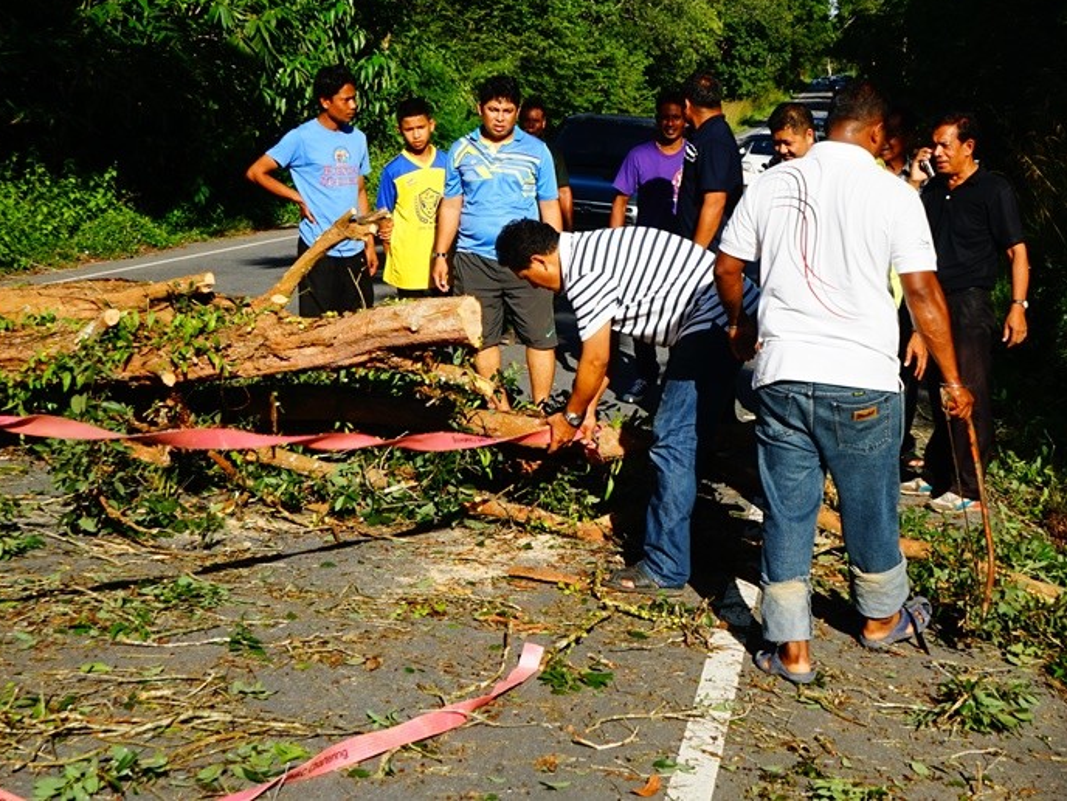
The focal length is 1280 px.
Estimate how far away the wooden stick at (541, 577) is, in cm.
545.7
